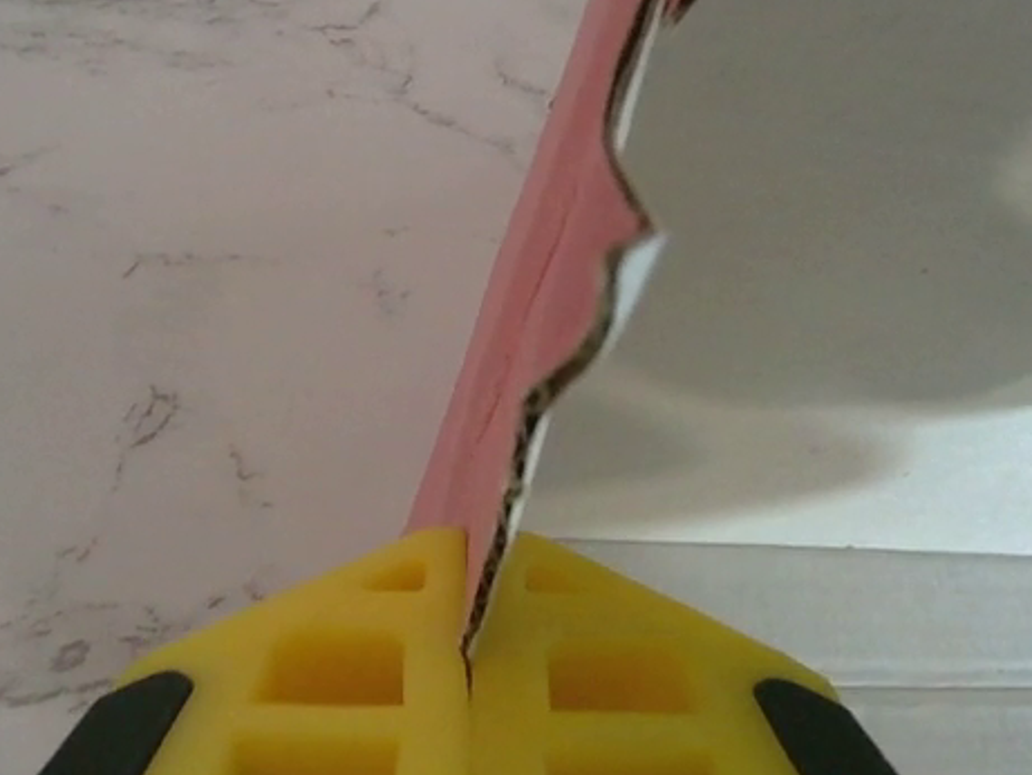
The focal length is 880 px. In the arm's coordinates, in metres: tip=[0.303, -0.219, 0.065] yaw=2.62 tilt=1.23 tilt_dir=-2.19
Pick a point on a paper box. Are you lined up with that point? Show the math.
Paper box: at (831, 310)
Spot straight below the gripper: (371, 731)
Offset right in the picture ≈ 0.053 m
Offset up in the picture ≈ 0.046 m
Picture right, in the arm's axes = (cos(yaw), sin(yaw)) = (cos(2.62), sin(2.62)) = (-0.867, 0.498)
Picture up, in the arm's axes = (-sin(yaw), cos(yaw)) = (-0.498, -0.867)
Move = offset right · picture right + offset up · picture up = 0.053 · (-0.867, 0.498) + 0.046 · (-0.498, -0.867) = (-0.069, -0.013) m
New position = tip + move = (0.303, -0.219) + (-0.069, -0.013) = (0.234, -0.232) m
Length of the move = √((-0.069)² + (-0.013)²) = 0.070 m
Lined up (within 0.02 m)? 0.070 ≥ 0.02, so no
